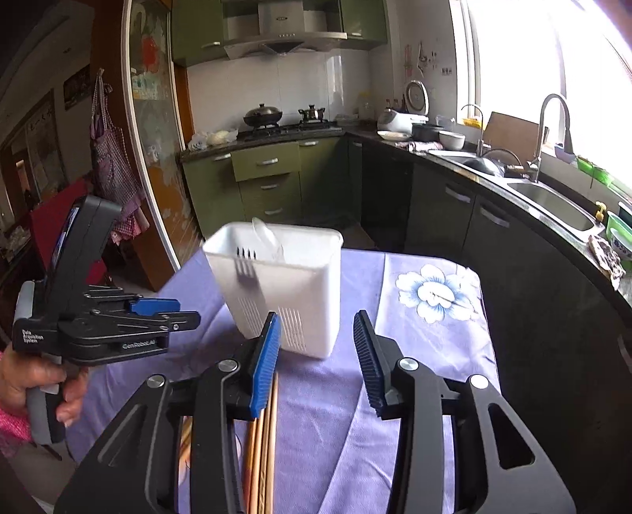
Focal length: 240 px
Q1. Looking at this photo, what's the depth of the spot @ <245, 265>? Report lengths in m.
A1. 0.23 meters

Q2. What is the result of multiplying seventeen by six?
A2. One hundred and two

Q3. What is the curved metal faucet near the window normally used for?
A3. It is normally used to dispense water for washing.

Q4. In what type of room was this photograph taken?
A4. Kitchen

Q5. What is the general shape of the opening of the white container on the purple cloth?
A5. The opening is roughly rectangular with rounded corners.

Q6. Check: the white slotted basket @ <292, 285> nearer than 0.4 meters to camera? True or false?
A6. true

